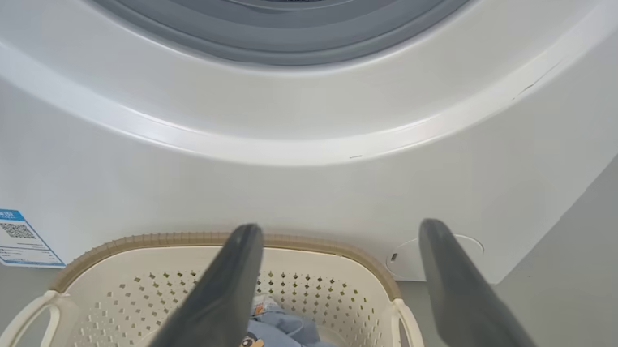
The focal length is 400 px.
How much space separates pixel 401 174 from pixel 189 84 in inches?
6.80

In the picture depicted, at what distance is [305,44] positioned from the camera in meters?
0.256

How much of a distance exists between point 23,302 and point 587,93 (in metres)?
0.564

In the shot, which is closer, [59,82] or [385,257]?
[59,82]

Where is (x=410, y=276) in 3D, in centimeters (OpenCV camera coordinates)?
(11.8, 12.1, 45.9)

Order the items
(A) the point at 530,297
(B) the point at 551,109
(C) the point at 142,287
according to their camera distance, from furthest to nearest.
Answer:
(A) the point at 530,297 → (C) the point at 142,287 → (B) the point at 551,109

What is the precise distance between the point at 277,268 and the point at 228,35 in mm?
220

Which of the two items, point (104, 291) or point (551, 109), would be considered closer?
point (551, 109)

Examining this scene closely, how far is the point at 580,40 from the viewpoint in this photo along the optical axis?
23.0 cm

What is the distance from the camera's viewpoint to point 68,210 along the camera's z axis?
36.8 centimetres

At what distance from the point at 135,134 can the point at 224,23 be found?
0.105m

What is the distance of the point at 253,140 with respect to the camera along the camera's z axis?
316 mm

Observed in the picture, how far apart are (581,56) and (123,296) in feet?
1.352

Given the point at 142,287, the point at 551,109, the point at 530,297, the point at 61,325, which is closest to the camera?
the point at 551,109

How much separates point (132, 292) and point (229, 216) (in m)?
0.116

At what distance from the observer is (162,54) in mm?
266

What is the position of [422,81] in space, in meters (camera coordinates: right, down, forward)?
(0.079, -0.064, 0.272)

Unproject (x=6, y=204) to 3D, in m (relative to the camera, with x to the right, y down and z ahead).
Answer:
(-0.257, 0.027, 0.363)

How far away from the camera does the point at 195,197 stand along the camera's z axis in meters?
0.349

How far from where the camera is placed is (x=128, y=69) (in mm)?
274

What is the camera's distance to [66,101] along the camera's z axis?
280 millimetres

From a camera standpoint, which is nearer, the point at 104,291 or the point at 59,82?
the point at 59,82

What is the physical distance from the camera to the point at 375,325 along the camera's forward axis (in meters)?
0.355
